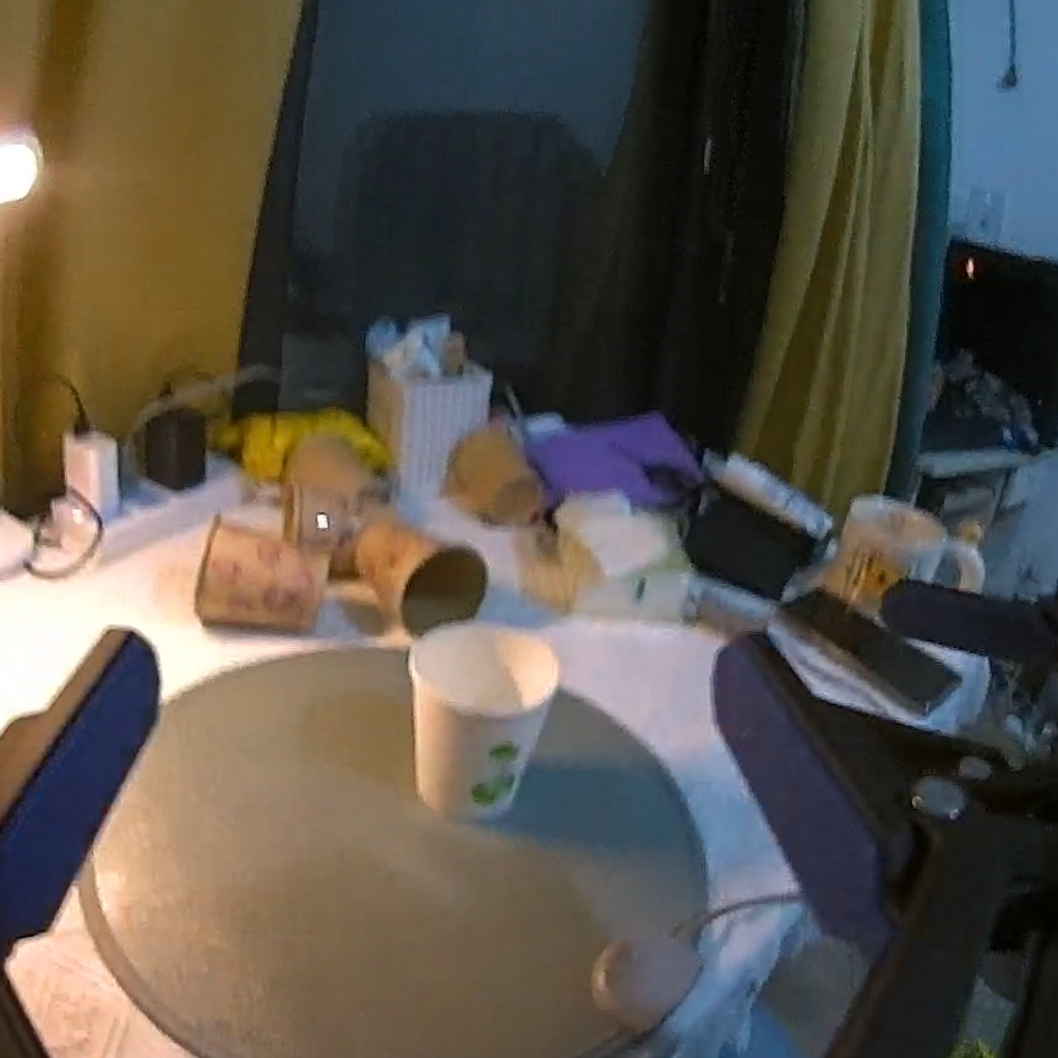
* **the white paper cup aperture needed (meters):** 0.061
* **the round grey mat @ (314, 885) → the white paper cup @ (481, 720) length (meters):** 0.110
